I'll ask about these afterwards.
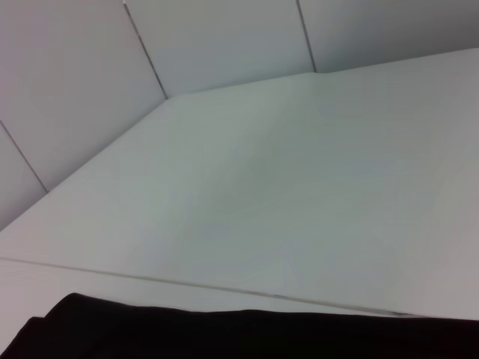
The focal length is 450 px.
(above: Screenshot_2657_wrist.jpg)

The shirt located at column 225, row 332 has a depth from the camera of 41.1 centimeters.
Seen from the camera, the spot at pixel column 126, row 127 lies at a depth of 104.5 centimeters.
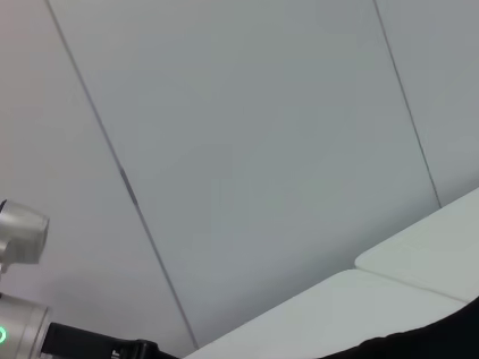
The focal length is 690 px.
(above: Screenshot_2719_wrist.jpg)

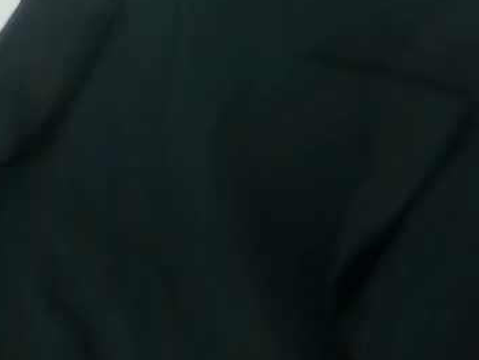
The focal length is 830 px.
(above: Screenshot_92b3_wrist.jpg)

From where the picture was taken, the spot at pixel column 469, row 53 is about 34.7 centimeters away.
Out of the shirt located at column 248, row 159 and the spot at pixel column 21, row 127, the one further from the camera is the spot at pixel column 21, row 127.
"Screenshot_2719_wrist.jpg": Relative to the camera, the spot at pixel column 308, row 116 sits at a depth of 87.2 centimeters.
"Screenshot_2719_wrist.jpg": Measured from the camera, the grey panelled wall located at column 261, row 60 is 84.0 centimeters away.
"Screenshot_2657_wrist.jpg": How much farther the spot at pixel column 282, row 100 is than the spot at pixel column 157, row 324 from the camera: 41.3 centimeters.
